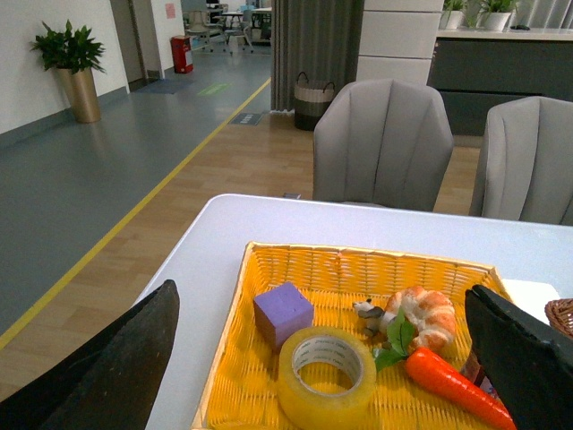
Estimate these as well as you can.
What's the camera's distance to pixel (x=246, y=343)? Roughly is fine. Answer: 47cm.
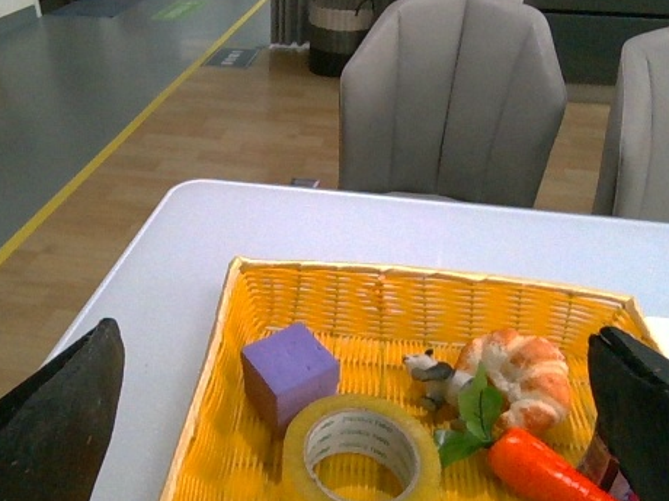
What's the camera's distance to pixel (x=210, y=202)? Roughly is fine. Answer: 82cm.
